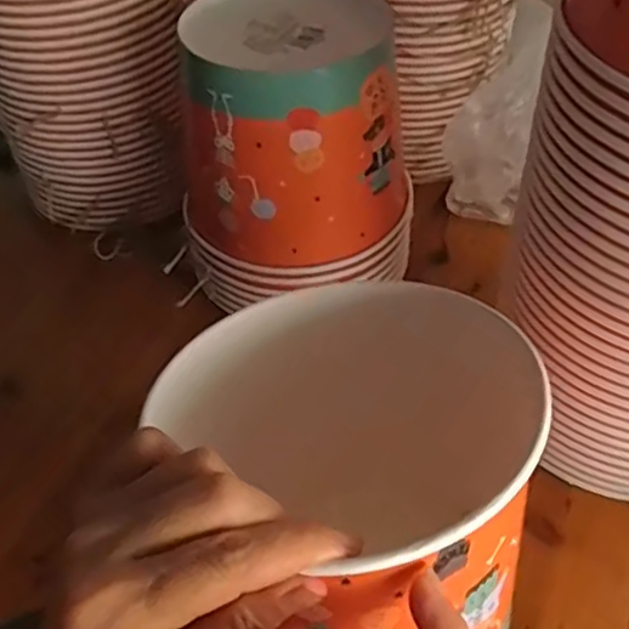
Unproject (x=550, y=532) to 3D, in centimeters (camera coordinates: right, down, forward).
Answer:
(13.1, 12.0, 40.2)

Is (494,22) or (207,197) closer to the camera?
(207,197)

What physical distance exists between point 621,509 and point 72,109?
17.60 inches

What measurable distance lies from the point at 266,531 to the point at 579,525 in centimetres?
25.1

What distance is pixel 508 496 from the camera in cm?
23.3

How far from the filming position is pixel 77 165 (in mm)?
557

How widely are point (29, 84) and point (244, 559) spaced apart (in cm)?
43.0

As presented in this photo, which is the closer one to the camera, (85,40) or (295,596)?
(295,596)

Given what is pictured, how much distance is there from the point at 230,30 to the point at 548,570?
1.175ft

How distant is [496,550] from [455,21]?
40.5 centimetres

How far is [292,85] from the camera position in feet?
1.307

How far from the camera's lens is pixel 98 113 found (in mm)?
525

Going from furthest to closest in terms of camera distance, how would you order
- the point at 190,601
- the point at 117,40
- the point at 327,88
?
the point at 117,40, the point at 327,88, the point at 190,601

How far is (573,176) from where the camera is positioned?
332 millimetres

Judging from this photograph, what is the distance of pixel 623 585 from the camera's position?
1.253 ft

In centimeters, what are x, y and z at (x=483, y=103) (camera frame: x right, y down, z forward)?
(13.0, -16.2, 55.2)

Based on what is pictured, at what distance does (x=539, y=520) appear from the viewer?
406 mm

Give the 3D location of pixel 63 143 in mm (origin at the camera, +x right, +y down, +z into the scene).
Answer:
(-187, -127, 542)

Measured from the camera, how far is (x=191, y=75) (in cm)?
43.1

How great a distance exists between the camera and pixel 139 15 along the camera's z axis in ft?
1.656

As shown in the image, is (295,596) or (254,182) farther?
(254,182)

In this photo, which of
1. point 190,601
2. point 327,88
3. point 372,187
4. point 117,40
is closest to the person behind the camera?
point 190,601

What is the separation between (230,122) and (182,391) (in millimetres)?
175
